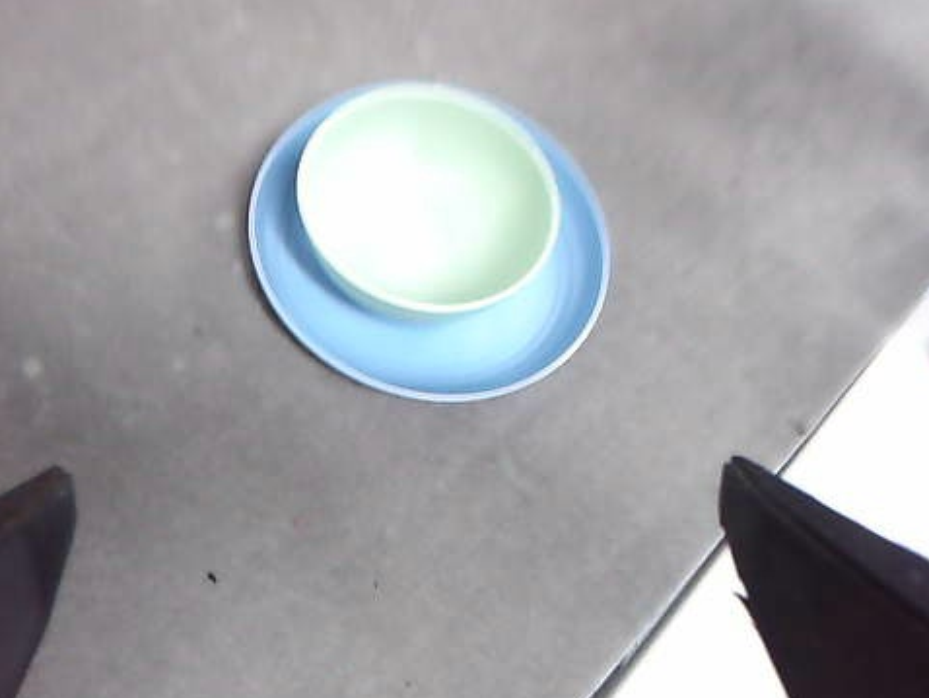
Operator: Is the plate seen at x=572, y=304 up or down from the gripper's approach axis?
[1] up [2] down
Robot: [2]
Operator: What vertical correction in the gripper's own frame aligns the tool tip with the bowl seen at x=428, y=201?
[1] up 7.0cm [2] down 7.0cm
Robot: [2]
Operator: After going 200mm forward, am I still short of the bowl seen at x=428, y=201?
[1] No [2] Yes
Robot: [2]
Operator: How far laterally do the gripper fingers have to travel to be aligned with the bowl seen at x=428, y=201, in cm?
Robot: right 1.5cm
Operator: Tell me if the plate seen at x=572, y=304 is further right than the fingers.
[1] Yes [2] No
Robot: [1]
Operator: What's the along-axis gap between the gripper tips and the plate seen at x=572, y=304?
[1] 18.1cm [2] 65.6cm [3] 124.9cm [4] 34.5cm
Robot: [4]
